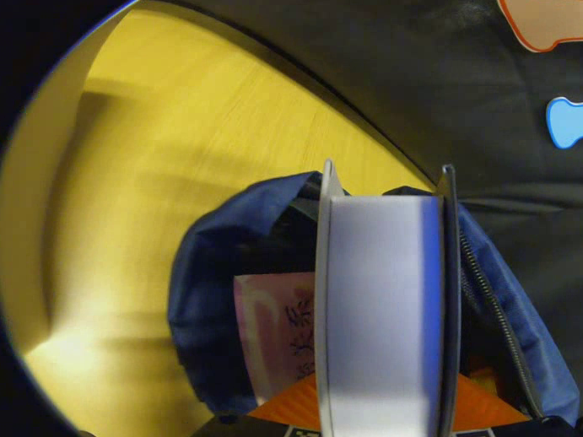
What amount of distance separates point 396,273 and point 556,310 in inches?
30.13

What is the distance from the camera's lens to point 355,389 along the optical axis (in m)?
0.07

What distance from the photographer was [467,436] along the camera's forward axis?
4.3cm

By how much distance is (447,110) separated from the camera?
35.9 cm

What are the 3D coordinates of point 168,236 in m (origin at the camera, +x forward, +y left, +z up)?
(0.250, 0.125, -0.016)

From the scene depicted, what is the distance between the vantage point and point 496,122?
336mm

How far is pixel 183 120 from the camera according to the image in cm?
28.8

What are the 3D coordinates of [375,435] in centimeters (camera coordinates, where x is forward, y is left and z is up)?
(5.8, -1.9, -7.9)

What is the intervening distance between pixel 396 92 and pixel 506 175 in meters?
0.36

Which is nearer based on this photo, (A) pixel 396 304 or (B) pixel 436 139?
(A) pixel 396 304

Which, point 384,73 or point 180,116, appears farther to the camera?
point 384,73

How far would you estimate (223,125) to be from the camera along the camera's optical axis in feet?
1.06

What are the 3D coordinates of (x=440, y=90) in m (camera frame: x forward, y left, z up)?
(0.324, -0.202, 0.232)

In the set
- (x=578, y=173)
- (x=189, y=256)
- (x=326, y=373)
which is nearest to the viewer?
(x=326, y=373)

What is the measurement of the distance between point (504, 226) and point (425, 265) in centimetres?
78.3

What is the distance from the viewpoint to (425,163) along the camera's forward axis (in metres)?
0.54

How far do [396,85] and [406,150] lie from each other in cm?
20.1

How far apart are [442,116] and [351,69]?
0.18 meters

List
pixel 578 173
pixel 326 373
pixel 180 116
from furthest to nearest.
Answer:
pixel 578 173 > pixel 180 116 > pixel 326 373

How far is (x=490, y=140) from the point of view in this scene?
384 mm

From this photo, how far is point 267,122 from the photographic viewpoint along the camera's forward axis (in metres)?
0.37

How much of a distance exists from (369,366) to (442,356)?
0.074 ft

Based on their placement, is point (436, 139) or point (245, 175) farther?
point (436, 139)
